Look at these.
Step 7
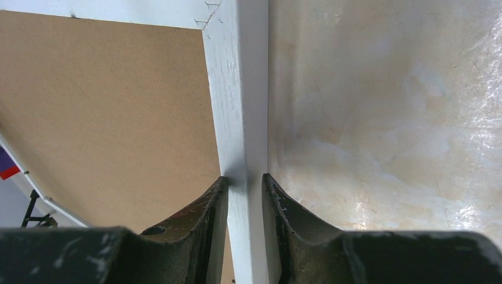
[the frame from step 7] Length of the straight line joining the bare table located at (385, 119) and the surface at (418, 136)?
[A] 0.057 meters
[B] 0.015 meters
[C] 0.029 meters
[B]

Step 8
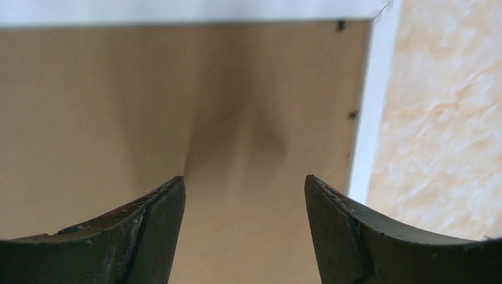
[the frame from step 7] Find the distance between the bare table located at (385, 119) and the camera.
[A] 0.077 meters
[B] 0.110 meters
[B]

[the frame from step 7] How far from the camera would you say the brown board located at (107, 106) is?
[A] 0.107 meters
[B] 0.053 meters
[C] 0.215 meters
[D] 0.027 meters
[C]

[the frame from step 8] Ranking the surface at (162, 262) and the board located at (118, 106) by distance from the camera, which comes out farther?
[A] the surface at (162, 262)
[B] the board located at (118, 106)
[B]

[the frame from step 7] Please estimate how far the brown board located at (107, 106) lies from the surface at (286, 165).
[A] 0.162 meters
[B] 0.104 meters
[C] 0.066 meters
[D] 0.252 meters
[A]

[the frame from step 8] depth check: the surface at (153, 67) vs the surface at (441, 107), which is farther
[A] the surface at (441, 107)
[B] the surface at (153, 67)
[A]

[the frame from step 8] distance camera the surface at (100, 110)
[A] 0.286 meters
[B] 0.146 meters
[B]

